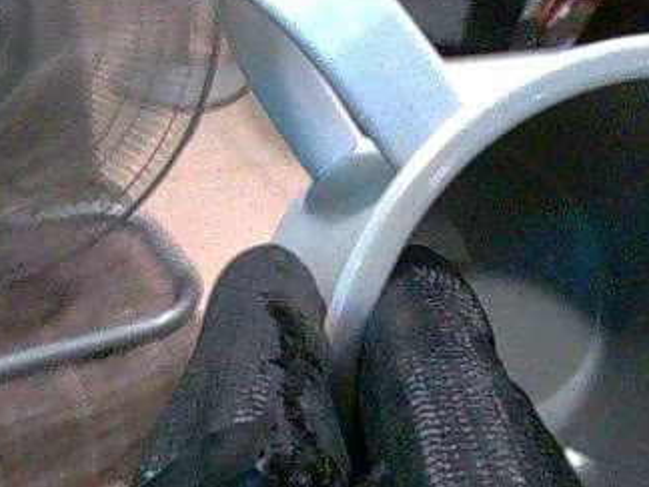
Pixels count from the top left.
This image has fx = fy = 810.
Does the spot at pixel (469, 343) lie farther from the camera than the spot at pixel (57, 213)? True or false?
False
checking depth order, the spot at pixel (637, 445) or the spot at pixel (197, 53) nearer the camera?
The nearer one is the spot at pixel (637, 445).
i need the depth for the spot at pixel (643, 399)
Roughly is fine.
Maybe 14 centimetres.
